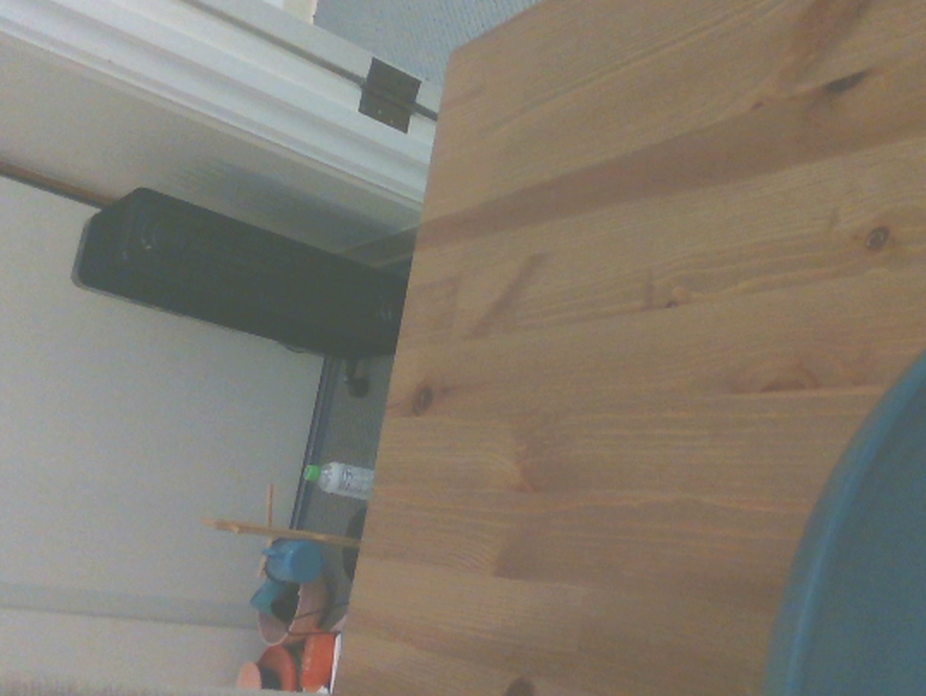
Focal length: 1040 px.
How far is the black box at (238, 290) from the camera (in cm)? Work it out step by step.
Physical size ~ 20.2 cm
Opposite edges: (228, 326), (256, 228)
Apparent size = sqrt((256 - 228)**2 + (326 - 228)**2) = 102 px
Distance from the camera = focal length * physical size / apparent size = 1040 * 20.2 / 102 = 206.0 cm
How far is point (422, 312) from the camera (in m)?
0.698
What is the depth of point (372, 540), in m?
0.676
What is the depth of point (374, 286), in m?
2.194
